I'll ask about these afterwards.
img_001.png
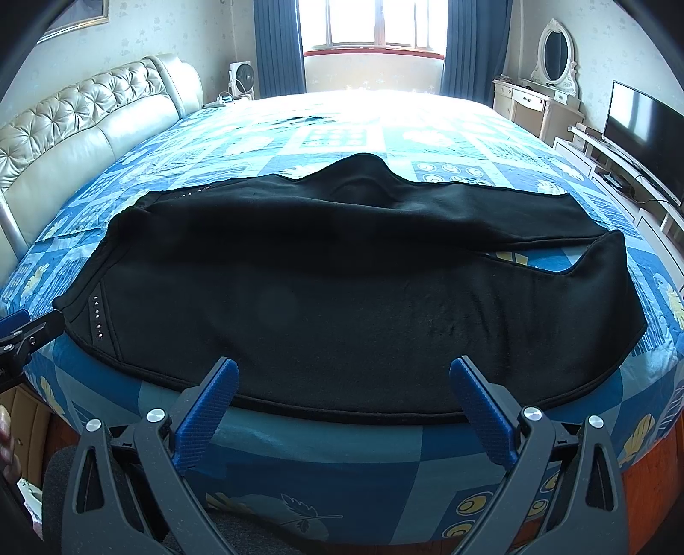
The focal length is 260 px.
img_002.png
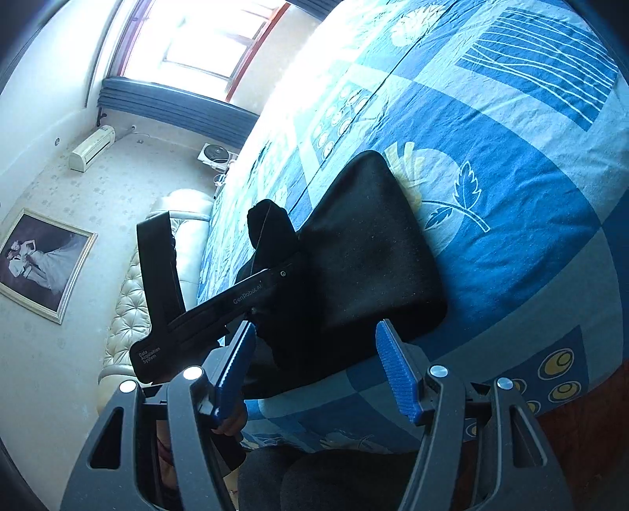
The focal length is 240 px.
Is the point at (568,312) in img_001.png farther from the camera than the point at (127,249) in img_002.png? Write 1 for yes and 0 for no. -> 0
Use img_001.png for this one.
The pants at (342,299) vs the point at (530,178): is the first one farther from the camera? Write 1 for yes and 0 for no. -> 0
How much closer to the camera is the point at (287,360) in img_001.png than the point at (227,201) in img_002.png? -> 113.4 centimeters
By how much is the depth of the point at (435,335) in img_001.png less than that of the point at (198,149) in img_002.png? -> 258.2 centimeters
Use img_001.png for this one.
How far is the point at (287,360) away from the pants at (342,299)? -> 6.6 centimeters
